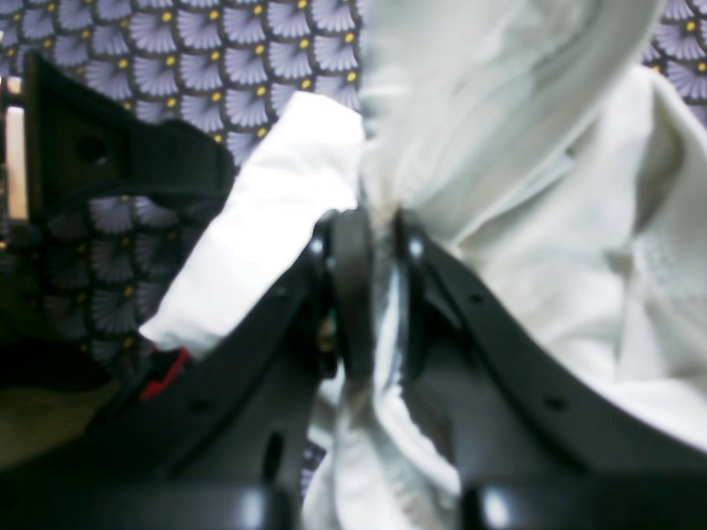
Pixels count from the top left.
In camera coordinates, the spot at pixel (417,316) has a depth of 90 millimetres.
Taking the spot at pixel (63,99) as the reference, the spot at pixel (236,230) is farther away by 87 millimetres.
Measured from the camera, the farther of the spot at pixel (161,471) and the spot at pixel (256,128) is the spot at pixel (256,128).
The camera is separated from the spot at pixel (63,62) by 252 millimetres.
The distance between the lens and the spot at pixel (559,322) is 185 millimetres.
